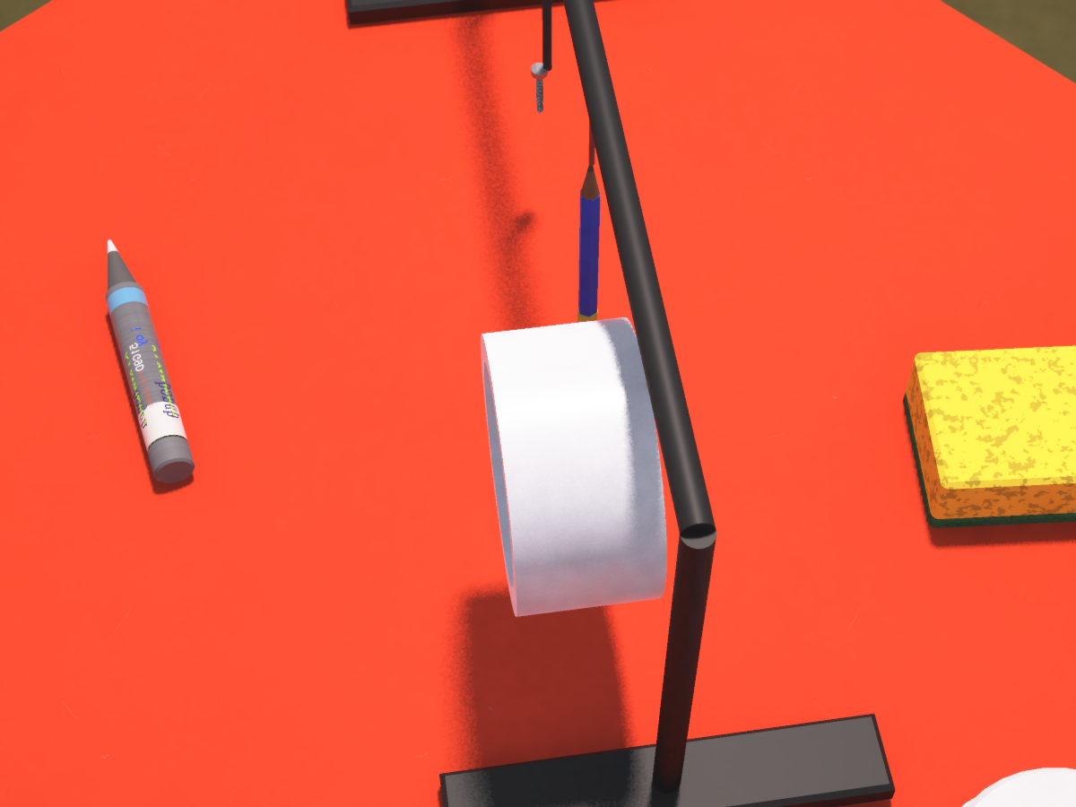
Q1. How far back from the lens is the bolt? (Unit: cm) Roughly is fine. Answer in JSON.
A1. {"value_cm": 74}

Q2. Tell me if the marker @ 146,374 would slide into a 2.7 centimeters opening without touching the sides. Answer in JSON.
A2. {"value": true}

